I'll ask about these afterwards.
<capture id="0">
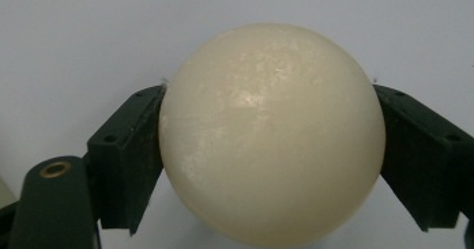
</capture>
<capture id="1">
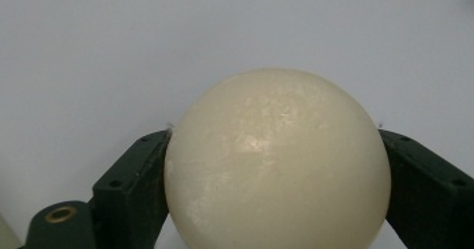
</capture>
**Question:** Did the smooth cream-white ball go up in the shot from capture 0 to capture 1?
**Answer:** no

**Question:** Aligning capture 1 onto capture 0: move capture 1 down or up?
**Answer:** up

